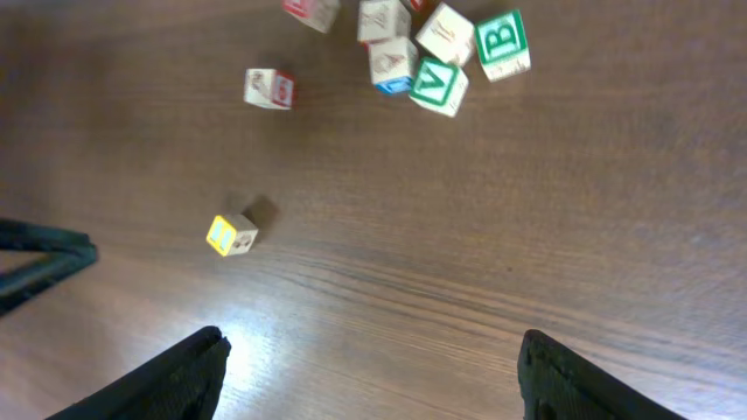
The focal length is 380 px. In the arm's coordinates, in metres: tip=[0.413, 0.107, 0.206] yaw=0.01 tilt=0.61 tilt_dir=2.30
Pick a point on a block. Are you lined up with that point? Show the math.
Block: at (498, 34)
Spot straight below the gripper: (488, 260)
Offset right in the image ≈ 0.013 m
Offset up in the image ≈ 0.155 m
Image right, in the arm's axes = (cos(yaw), sin(yaw)) = (cos(0.01), sin(0.01)) = (1.000, 0.010)
Image up, in the arm's axes = (-sin(yaw), cos(yaw)) = (-0.010, 1.000)
Move = offset right × image right + offset up × image up = 0.013 × (1.000, 0.010) + 0.155 × (-0.010, 1.000) = (0.011, 0.155) m
Goal = tip + move = (0.413, 0.107) + (0.011, 0.155) = (0.424, 0.262) m
Length of the move = √(0.011² + 0.155²) = 0.155 m
Lined up (within 0.02 m)? 0.155 ≥ 0.02, so no
